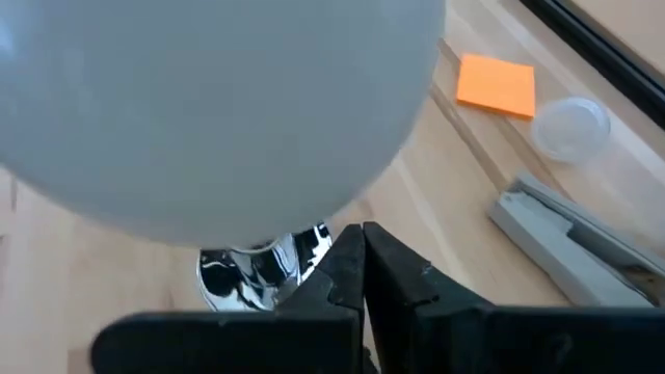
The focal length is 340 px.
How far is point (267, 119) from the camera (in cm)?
8.2
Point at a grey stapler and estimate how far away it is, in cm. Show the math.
Pixel: (606, 271)
Edges: (558, 286), (599, 221)
Span in pixels = sqrt((599 - 558)**2 + (286 - 221)**2) = 77 px
Physical span ~ 5.4 cm
Distance from the camera = focal length * physical span / span in pixels = 340 * 5.4 / 77 = 23.8 cm
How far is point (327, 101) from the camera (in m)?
0.08
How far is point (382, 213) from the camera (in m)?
0.27
